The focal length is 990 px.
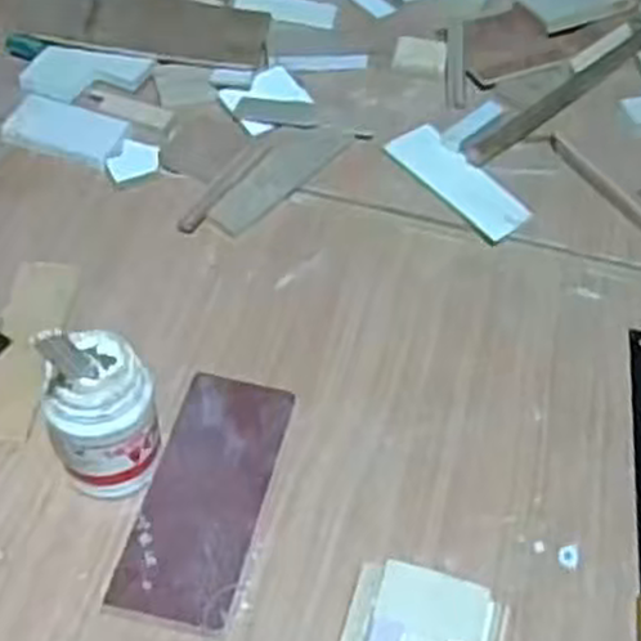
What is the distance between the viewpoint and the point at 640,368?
0.880 meters

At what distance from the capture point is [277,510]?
2.547ft

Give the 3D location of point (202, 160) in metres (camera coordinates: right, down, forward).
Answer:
(-0.118, -0.161, 1.000)

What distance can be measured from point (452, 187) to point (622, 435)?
313 millimetres

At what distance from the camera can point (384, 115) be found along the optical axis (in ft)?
3.473

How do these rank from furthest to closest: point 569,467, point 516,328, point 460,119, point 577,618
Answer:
point 460,119 → point 516,328 → point 569,467 → point 577,618

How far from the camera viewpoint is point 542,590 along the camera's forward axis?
2.458 ft

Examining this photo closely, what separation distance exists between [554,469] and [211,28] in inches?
24.68

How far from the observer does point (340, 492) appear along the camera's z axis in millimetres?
790

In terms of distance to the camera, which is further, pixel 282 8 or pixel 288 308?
pixel 282 8

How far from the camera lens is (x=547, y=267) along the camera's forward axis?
947 mm

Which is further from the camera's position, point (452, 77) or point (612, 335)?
point (452, 77)

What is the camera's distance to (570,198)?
99.3 centimetres

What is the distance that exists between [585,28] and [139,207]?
55.5 cm

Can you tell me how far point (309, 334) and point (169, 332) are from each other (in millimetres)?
124

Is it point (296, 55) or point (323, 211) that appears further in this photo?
point (296, 55)

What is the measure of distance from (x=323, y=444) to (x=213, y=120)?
39.8 centimetres

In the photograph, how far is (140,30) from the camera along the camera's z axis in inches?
43.48

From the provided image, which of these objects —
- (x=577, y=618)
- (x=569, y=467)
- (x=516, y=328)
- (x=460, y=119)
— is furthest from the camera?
(x=460, y=119)

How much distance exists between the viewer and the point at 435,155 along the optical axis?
1028 mm

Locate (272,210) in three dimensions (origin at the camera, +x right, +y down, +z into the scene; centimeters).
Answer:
(-4.7, -10.8, 97.0)

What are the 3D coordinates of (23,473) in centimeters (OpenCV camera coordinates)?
(-23.2, 12.0, 79.7)

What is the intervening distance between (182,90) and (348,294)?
1.015ft
